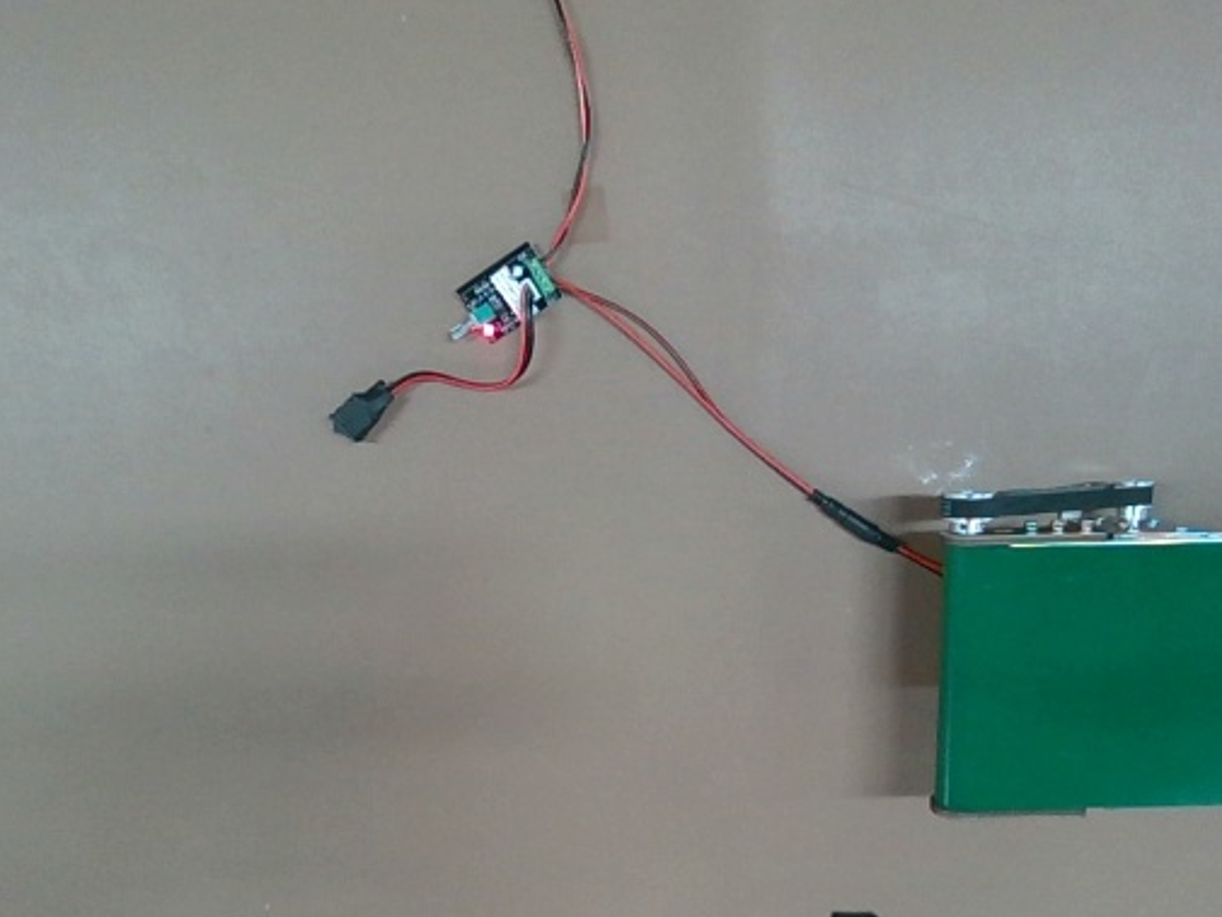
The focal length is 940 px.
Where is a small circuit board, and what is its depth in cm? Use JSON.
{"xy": [516, 281], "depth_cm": 51.7}
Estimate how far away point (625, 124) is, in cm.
50.9
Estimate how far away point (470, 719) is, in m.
0.585
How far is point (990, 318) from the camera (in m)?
0.525
